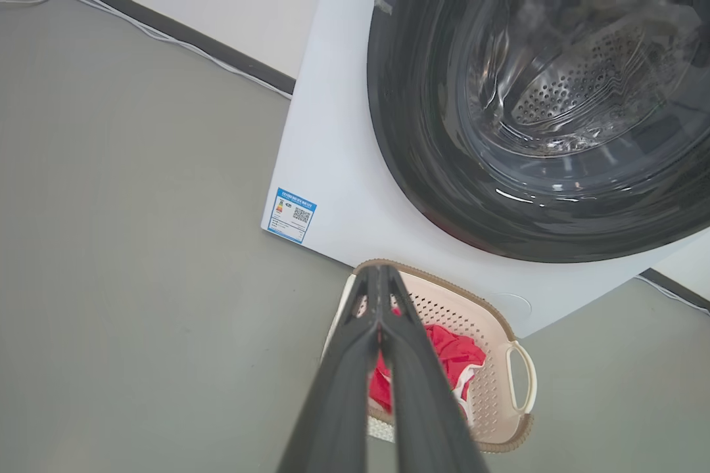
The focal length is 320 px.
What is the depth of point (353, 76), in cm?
42.3
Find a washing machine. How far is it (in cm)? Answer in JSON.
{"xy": [526, 136], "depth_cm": 46.4}
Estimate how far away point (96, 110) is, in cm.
66.7
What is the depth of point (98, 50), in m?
0.777
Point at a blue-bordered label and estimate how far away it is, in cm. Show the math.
Position in the image: (292, 212)
Endpoints: (272, 208), (309, 223)
Size in the image = sqrt((309 - 272)^2 + (223 - 208)^2) = 40 px
Actual size ≈ 7.2 cm
Distance from the camera = focal length * actual size / size in the image = 320 * 7.2 / 40 = 57.6 cm
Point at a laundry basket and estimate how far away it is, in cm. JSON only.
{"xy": [450, 307], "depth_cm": 59.3}
